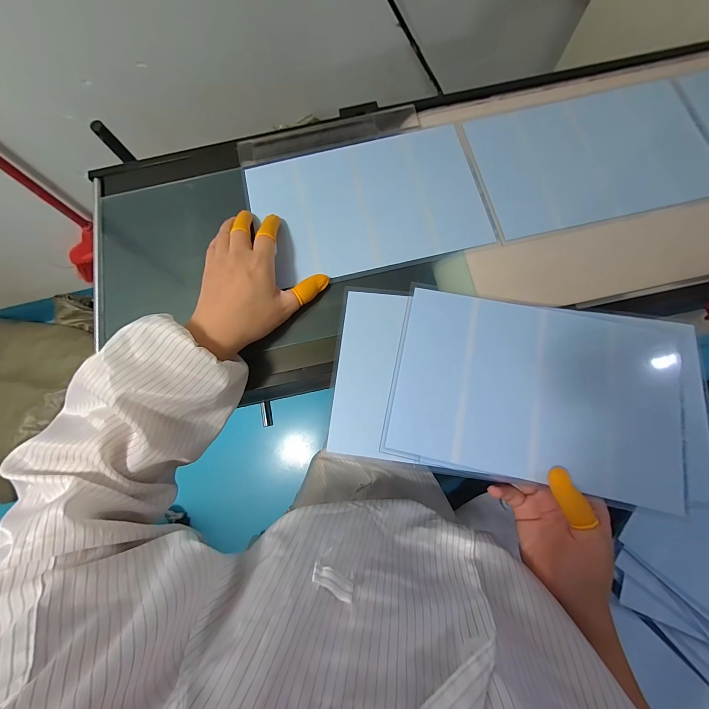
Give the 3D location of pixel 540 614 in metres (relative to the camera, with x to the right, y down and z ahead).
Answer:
(0.138, 0.194, 0.230)

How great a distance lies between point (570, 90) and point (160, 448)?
60.7 centimetres

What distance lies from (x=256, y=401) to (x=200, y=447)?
0.072m

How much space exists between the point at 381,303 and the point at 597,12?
79.4 centimetres

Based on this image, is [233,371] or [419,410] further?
[419,410]

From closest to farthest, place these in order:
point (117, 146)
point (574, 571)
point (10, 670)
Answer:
point (10, 670) < point (574, 571) < point (117, 146)

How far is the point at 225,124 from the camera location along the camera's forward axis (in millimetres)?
678

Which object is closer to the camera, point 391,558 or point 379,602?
point 379,602

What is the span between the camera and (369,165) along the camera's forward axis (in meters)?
0.378

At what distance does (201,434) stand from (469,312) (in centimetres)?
29.1

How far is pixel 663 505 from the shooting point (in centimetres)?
27.2

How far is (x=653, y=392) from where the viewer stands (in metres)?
0.294

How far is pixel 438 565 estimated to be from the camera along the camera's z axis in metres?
0.256

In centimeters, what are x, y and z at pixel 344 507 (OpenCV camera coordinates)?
(-0.9, 13.8, 27.9)

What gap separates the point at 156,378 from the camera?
25.4 cm

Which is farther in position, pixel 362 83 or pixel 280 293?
pixel 362 83

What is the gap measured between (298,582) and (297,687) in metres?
0.048

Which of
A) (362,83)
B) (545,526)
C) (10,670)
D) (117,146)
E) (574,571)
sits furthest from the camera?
(362,83)

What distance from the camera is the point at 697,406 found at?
0.293 m

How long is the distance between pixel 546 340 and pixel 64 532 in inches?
16.89

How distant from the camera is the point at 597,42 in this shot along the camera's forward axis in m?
0.608

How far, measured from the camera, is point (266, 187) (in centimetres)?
37.9

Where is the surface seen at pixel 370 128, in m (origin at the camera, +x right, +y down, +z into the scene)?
(0.019, -0.283, 0.386)
